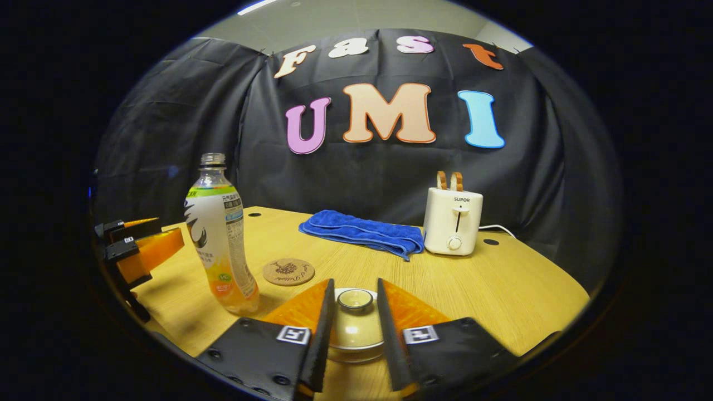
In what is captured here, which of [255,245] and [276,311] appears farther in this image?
[255,245]

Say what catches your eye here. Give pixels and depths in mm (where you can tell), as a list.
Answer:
- lid knob (355, 299): 125 mm
- folded blue cloth (362, 236): 442 mm
- round cork coaster (287, 272): 271 mm
- white toaster (454, 221): 351 mm
- wooden table (501, 284)
- capless water bottle (221, 239)

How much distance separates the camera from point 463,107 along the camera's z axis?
21.88 inches

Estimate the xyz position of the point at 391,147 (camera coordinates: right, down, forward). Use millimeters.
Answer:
(136, -265, 679)

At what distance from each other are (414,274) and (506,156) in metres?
0.61

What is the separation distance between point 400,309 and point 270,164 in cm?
100.2

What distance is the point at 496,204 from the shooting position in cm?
52.2

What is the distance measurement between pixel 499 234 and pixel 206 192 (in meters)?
0.79

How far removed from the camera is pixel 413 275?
0.30m

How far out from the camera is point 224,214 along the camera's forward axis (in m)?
0.12

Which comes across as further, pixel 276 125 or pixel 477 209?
pixel 276 125

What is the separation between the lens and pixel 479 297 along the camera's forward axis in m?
0.20

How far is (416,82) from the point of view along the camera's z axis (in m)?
0.61

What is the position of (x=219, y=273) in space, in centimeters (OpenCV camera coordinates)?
(-13.8, 7.7, 12.4)

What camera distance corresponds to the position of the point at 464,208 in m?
0.34

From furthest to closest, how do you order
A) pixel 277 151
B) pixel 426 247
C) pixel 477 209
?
pixel 277 151 > pixel 426 247 > pixel 477 209

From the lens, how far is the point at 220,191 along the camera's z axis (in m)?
0.12

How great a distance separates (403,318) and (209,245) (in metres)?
0.17
